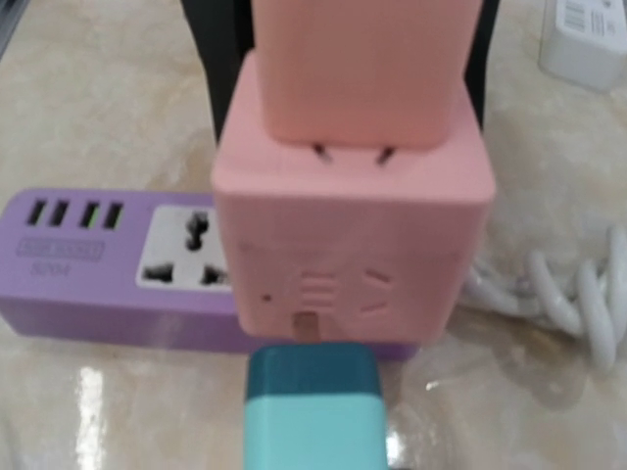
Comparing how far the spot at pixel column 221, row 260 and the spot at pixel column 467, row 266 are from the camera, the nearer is the spot at pixel column 467, row 266.
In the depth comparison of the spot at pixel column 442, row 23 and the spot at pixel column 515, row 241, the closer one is the spot at pixel column 442, row 23.
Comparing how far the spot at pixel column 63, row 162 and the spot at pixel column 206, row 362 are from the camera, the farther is the spot at pixel column 63, row 162.
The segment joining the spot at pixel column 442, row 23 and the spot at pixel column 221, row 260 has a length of 0.10m.
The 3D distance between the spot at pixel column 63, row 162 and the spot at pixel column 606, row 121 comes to 0.30m.
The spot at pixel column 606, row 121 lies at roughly 0.26m from the camera.
